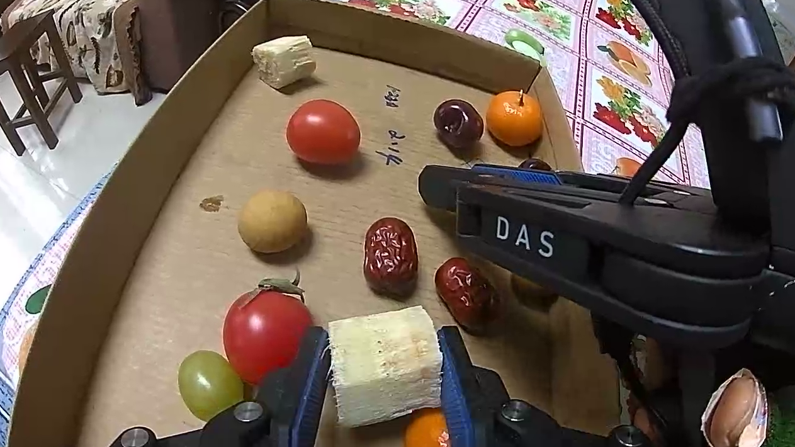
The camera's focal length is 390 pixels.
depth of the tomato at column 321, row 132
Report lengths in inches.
Estimated at 6.8 in.
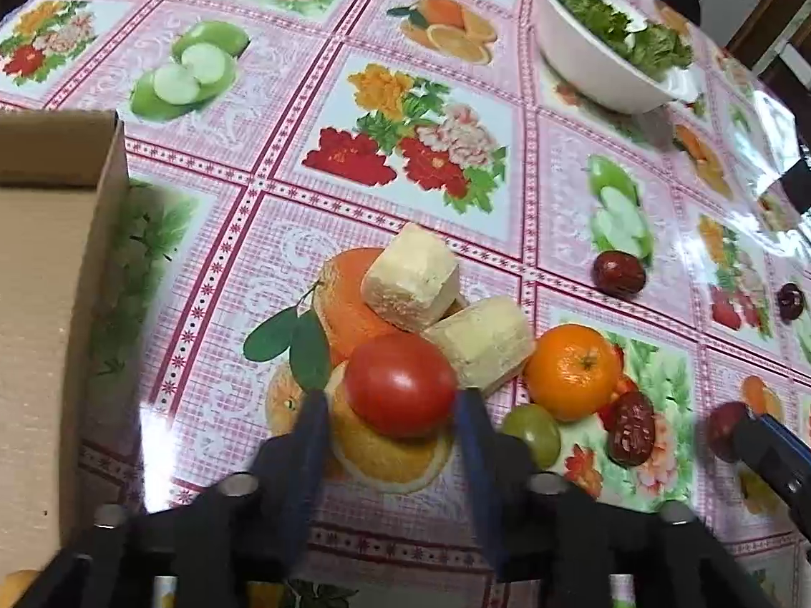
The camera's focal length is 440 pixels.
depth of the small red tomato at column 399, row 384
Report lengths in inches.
Estimated at 4.7 in.
